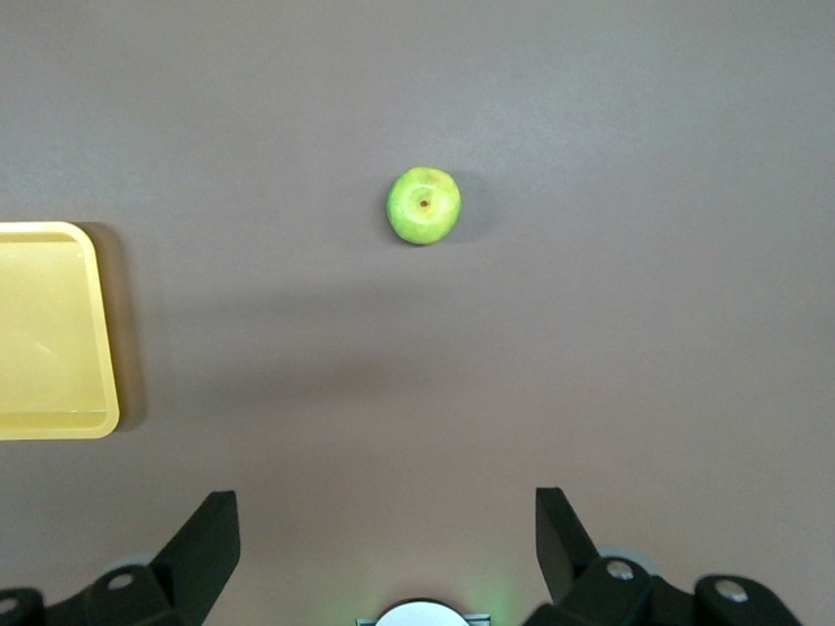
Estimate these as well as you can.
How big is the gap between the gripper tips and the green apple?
Approximately 0.395 metres

